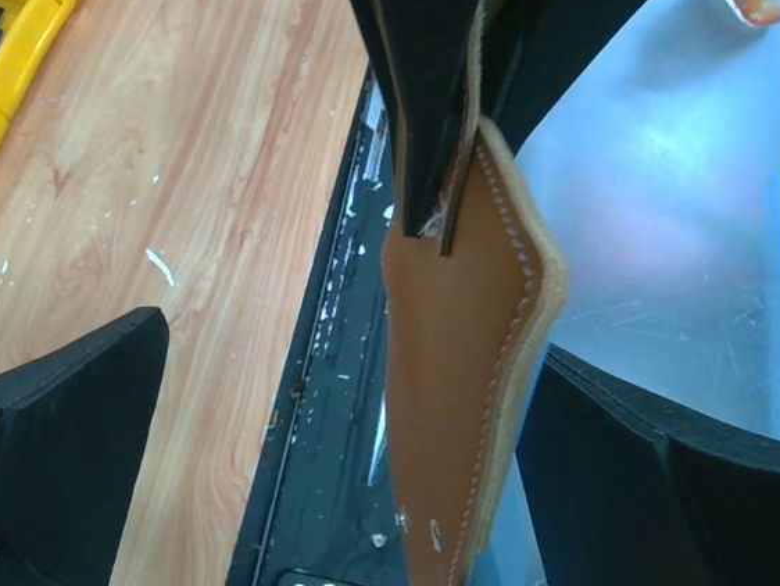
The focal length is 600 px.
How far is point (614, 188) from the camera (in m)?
0.581
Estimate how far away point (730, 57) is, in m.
0.691
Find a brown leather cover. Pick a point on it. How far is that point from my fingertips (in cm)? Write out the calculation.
Where the fingertips would meet: pixel (321, 333), depth ~ 14.9 cm
Brown leather cover: pixel (475, 300), depth ~ 9.3 cm
Forward = object depth - fingertip depth = 9.3 - 14.9 = -5.6 cm
Right of the fingertips ~ 2.4 cm
Down from the fingertips ~ -1.2 cm
Total distance = sqrt(forward**2 + right**2 + down**2) = sqrt((-5.6)**2 + 2.4**2 + (-1.2)**2) = 6.2 cm
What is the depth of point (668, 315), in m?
0.549
